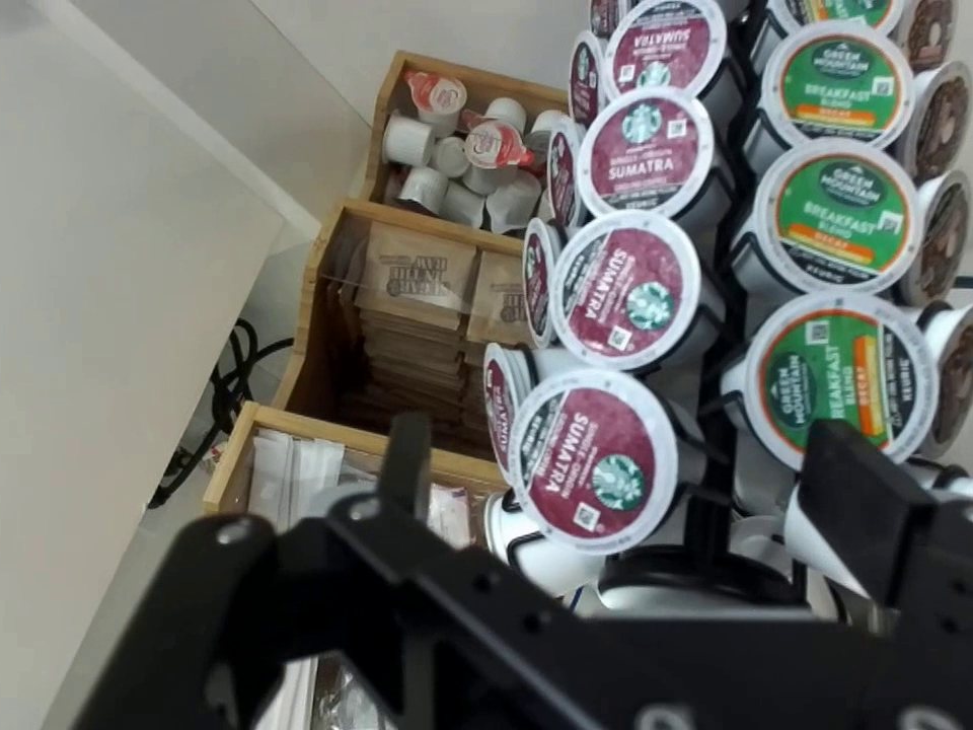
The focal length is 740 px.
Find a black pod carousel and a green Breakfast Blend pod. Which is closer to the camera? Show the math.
Black pod carousel: at (709, 532), depth ≈ 22.9 cm
Green Breakfast Blend pod: at (842, 369), depth ≈ 19.8 cm
Depths: 19.8 < 22.9
Answer: green Breakfast Blend pod
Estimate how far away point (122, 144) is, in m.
0.426
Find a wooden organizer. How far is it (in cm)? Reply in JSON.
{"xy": [339, 218], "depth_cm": 42.3}
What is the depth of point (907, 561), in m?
0.125
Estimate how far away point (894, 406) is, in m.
0.195
